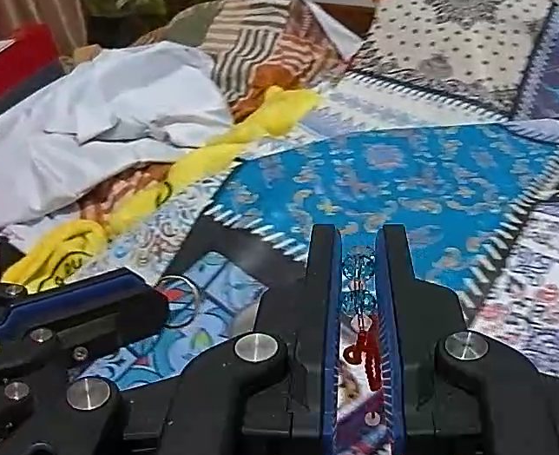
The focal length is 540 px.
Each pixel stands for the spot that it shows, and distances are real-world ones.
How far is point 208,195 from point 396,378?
367mm

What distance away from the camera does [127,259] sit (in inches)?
17.58

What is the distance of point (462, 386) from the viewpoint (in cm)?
7.9

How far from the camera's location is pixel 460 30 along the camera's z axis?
0.59 meters

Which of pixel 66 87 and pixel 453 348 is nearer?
pixel 453 348

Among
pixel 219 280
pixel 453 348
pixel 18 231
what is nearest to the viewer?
pixel 453 348

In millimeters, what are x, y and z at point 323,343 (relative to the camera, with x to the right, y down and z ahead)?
(7, 19, 88)

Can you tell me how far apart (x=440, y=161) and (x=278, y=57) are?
0.67 metres

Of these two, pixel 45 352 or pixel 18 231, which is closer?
pixel 45 352

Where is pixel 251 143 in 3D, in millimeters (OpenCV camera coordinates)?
(-31, -90, 580)

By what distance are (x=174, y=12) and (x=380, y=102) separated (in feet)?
2.92

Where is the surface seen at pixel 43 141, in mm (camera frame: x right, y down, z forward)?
(-380, -121, 796)

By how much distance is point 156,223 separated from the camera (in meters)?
0.45

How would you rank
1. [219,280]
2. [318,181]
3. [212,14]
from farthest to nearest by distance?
[212,14] → [318,181] → [219,280]

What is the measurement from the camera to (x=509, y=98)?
562 millimetres

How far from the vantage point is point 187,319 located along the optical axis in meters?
0.36

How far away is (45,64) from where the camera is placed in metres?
1.14

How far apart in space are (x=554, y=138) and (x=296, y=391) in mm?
471

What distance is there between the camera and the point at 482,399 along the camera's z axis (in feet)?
0.24

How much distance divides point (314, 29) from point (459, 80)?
0.52m

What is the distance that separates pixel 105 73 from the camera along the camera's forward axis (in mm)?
916

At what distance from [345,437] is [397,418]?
0.695ft
